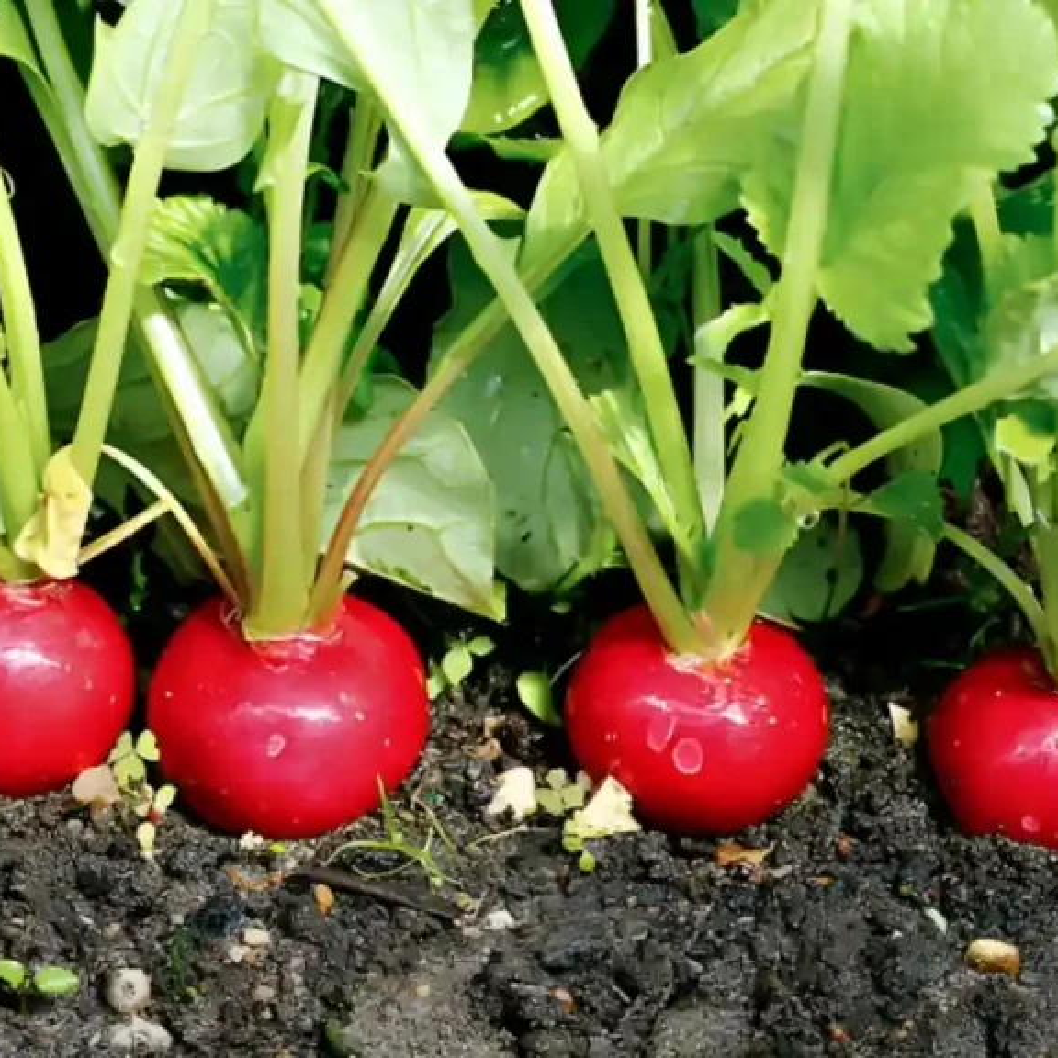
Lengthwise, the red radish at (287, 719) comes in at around 30 mm.
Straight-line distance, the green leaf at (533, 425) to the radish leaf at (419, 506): 18 mm.
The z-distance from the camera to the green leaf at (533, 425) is 321 mm.
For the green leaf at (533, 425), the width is 22 mm.
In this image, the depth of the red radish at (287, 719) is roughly 299 mm.
